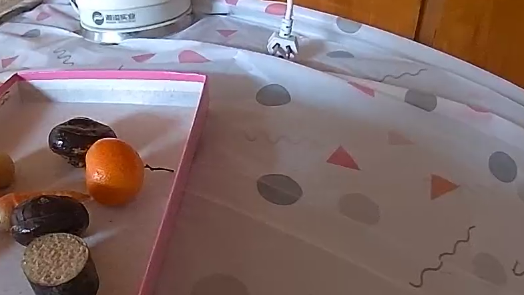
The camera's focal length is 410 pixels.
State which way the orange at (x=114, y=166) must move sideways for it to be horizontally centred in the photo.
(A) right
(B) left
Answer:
(A) right
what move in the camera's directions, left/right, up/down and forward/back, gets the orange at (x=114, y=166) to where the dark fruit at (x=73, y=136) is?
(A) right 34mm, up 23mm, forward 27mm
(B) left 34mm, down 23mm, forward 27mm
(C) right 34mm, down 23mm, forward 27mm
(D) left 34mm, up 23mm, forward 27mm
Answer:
(D) left 34mm, up 23mm, forward 27mm
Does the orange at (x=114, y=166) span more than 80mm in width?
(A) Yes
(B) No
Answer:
(B) No
